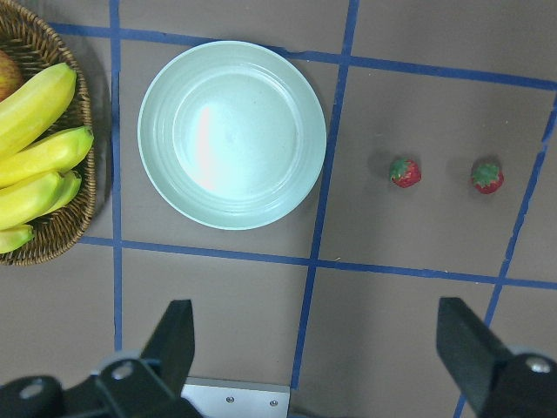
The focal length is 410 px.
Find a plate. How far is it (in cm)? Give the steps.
Pixel: (232, 134)
Edge pixels: (137, 135), (325, 135)
Span in pixels = 325 - 137 = 188 px
True span ≈ 19.6 cm
Depth = focal length · true span / span in pixels = 410 · 19.6 / 188 = 42.7 cm
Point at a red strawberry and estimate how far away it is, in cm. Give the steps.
Pixel: (405, 171)
Edge pixels: (390, 173), (420, 173)
Span in pixels = 420 - 390 = 30 px
True span ≈ 3.2 cm
Depth = focal length · true span / span in pixels = 410 · 3.2 / 30 = 43.7 cm
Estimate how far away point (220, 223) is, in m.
0.457
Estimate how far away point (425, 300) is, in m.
0.520
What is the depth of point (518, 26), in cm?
41.3
